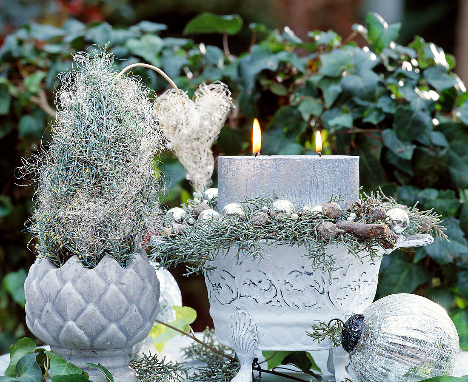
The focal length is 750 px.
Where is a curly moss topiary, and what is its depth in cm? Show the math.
Pixel: (97, 167)
Opposite edges: (84, 265), (112, 57)
Apparent size = √((112 − 84)² + (265 − 57)²) = 210 px
Actual size ≈ 20.3 cm
Depth = focal length × actual size ÷ apparent size = 750 × 20.3 ÷ 210 = 72.5 cm
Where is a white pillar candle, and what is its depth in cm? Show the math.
Pixel: (288, 178)
Opposite edges: (218, 179), (358, 178)
Apparent size = √((358 − 218)² + (179 − 178)²) = 140 px
Actual size ≈ 13.7 cm
Depth = focal length × actual size ÷ apparent size = 750 × 13.7 ÷ 140 = 73.4 cm
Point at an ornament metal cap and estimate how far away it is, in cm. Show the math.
Pixel: (352, 332)
Opposite edges: (345, 350), (359, 314)
Apparent size = √((359 − 345)² + (350 − 314)²) = 39 px
Actual size ≈ 3.6 cm
Depth = focal length × actual size ÷ apparent size = 750 × 3.6 ÷ 39 = 69.2 cm
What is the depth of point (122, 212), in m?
0.721
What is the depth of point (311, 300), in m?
0.734
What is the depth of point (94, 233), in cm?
71.7
